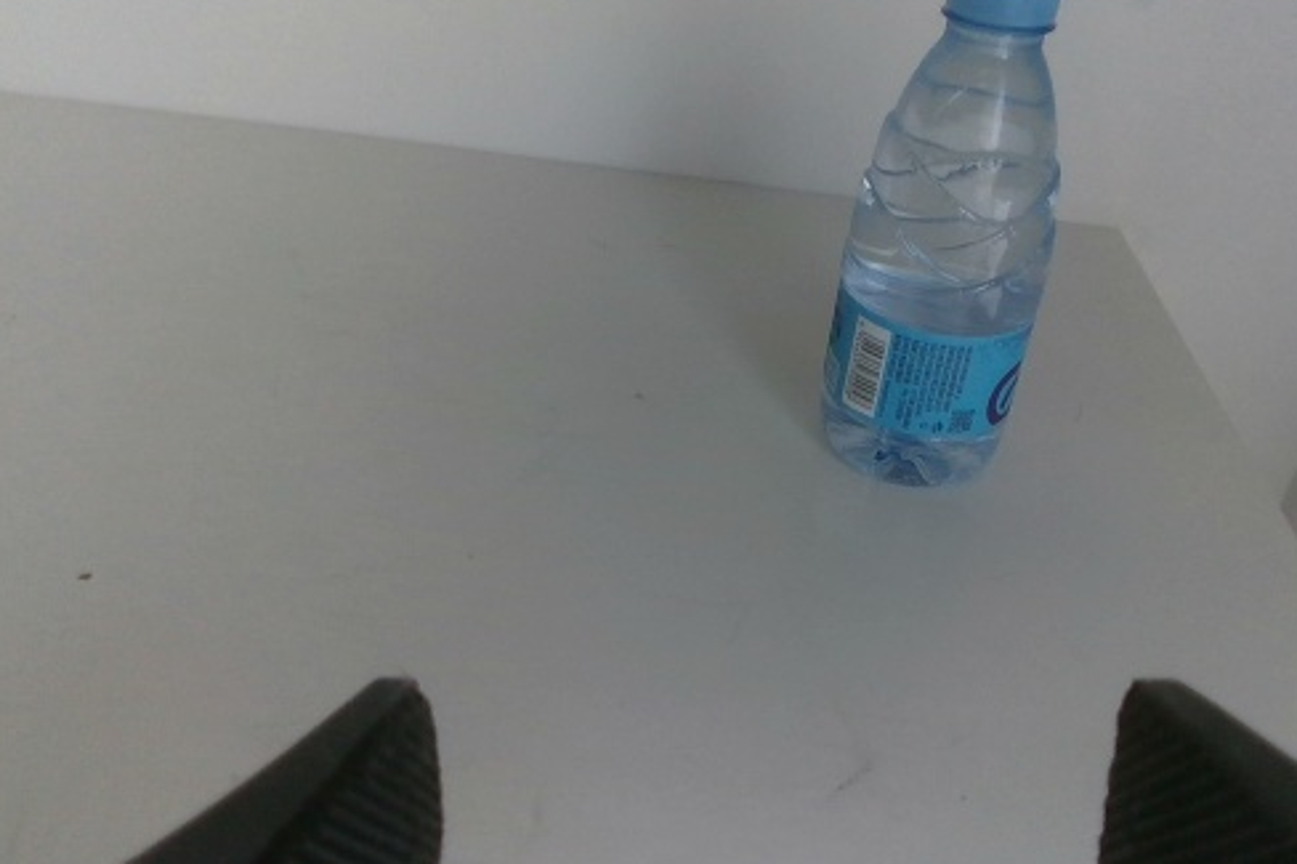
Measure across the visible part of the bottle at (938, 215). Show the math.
Real size ≈ 6.2 cm
Edges: (860, 195), (1053, 244)
Size in the image = √((1053 − 860)² + (244 − 195)²) = 199 px
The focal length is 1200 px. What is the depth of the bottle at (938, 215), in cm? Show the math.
Depth = focal length × real size / size in the image = 1200 × 6.2 / 199 = 37.4 cm
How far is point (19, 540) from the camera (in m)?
0.348
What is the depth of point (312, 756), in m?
0.097
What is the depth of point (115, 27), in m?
0.606
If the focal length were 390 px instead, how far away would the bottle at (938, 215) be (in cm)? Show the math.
Depth = focal length × real size / size in the image = 390 × 6.2 / 199 = 12.2 cm
